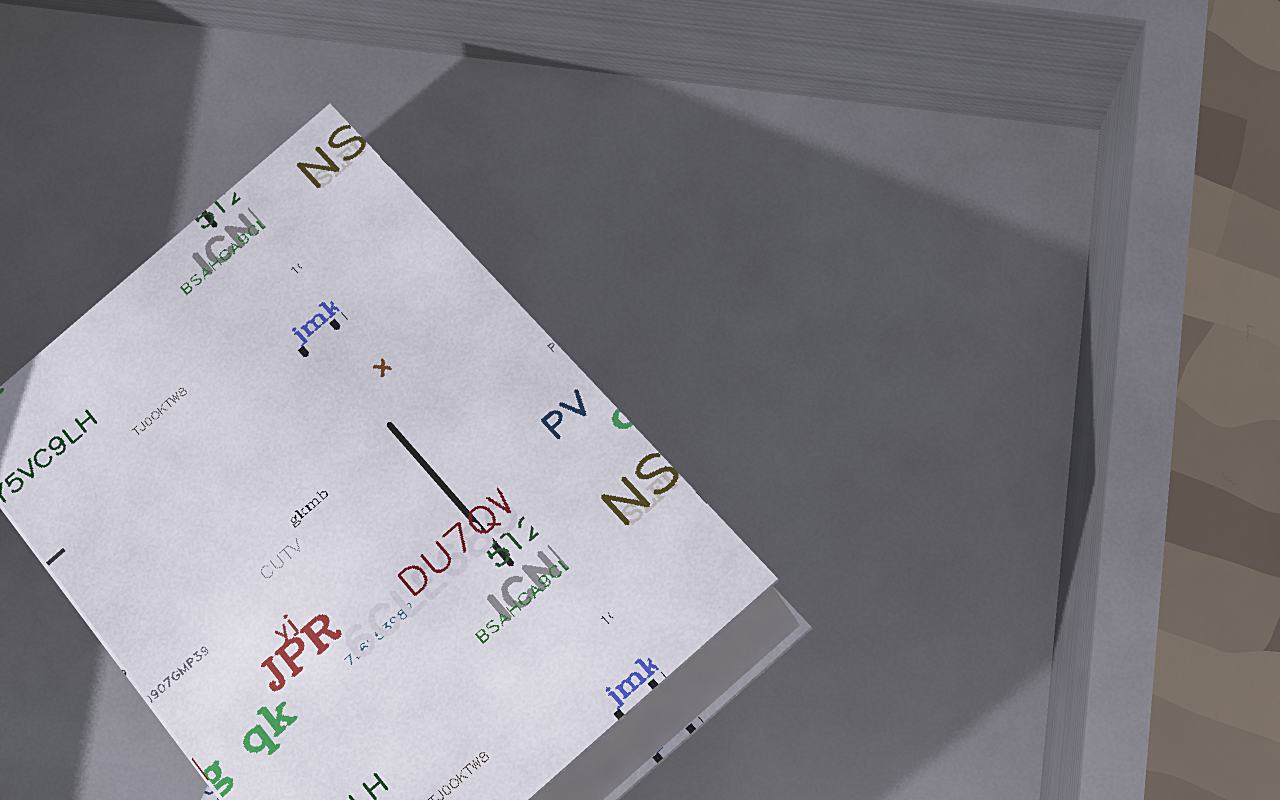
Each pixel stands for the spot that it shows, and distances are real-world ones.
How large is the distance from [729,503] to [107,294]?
153 mm

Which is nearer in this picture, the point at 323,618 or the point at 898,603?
the point at 323,618

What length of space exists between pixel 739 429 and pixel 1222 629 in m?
0.123

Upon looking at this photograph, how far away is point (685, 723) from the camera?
640 mm

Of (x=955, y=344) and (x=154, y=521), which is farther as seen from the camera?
(x=955, y=344)

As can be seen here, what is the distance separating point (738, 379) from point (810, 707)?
81 millimetres

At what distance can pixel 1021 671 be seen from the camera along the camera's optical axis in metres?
0.713

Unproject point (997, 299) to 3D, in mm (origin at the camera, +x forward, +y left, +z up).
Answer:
(736, -86, 24)

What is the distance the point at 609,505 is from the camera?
63.9 centimetres

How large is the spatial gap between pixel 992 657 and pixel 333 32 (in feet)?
0.722

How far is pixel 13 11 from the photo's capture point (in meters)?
0.755

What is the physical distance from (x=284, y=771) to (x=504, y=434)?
85 millimetres

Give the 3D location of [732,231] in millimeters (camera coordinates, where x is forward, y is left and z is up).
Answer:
(740, -22, 41)

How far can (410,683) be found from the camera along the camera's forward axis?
635 mm

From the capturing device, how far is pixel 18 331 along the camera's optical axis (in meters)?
0.734

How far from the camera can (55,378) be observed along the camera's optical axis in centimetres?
69.8

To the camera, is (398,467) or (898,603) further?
(898,603)

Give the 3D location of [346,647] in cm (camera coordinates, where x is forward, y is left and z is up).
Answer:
(64.4, 6.2, -5.2)

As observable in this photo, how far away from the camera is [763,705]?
71.1cm

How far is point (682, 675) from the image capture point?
625mm

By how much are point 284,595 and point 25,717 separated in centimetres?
9.3
